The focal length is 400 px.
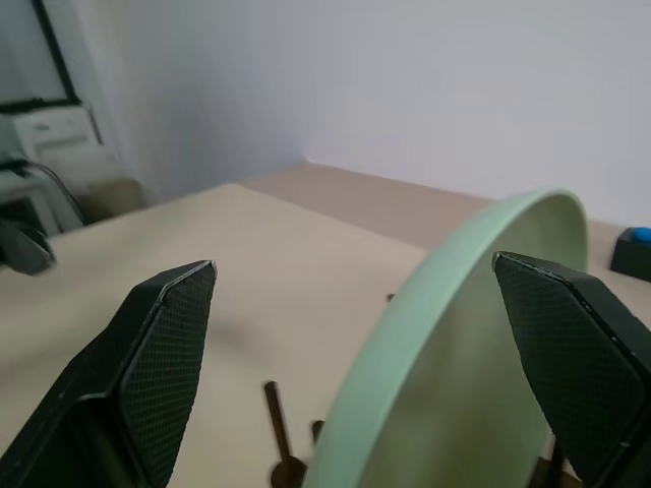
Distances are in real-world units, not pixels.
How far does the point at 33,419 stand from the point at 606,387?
87mm

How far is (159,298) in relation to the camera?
2.84 inches

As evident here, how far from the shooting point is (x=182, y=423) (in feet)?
0.26

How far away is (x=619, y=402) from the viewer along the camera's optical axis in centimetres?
6.2

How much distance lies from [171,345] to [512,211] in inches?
3.55

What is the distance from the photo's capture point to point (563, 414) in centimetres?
7.5

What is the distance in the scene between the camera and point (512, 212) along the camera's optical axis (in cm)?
10.7

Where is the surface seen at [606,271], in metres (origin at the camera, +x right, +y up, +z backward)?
(0.307, -0.029, -0.425)

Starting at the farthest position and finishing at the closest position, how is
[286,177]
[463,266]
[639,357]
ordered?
[286,177] → [463,266] → [639,357]

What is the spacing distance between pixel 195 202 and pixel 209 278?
2.373ft

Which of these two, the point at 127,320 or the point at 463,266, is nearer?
the point at 127,320

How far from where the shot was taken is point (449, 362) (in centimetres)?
12.1

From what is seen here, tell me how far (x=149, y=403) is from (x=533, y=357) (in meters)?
0.07

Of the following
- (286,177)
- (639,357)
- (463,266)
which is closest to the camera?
(639,357)

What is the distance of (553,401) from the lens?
7.8 cm

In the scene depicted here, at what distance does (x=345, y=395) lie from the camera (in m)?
0.09

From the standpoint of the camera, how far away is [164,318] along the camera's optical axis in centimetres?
7.1

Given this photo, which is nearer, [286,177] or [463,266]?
[463,266]

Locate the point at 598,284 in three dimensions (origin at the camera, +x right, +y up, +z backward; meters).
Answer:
(0.052, -0.007, -0.074)

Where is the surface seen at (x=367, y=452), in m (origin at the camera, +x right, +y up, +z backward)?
(0.009, -0.040, -0.077)

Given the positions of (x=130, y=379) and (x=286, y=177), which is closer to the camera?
(x=130, y=379)

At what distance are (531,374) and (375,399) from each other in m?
0.04
